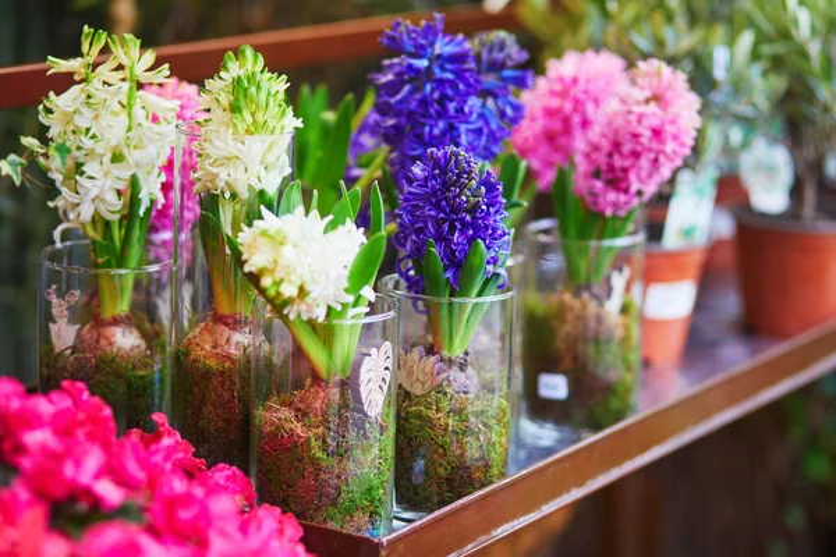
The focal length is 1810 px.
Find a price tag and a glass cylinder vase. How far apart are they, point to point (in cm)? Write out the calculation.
Price tag: at (768, 176), depth: about 186.8 cm
Glass cylinder vase: at (218, 295), depth: about 126.9 cm
Gap across the image: about 51.5 cm
Depth gap = 186.8 - 126.9 = 59.9 cm
Straight-line distance = sqrt(gap across the image^2 + depth gap^2) = sqrt(51.5^2 + 59.9^2) = 79.0 cm
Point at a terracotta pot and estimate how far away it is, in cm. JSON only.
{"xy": [669, 301], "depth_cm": 172.6}
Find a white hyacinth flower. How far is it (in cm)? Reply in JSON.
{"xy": [105, 132], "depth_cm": 126.0}
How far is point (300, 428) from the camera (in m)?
1.203
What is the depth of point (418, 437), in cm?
128.6
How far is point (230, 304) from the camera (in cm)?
126.7
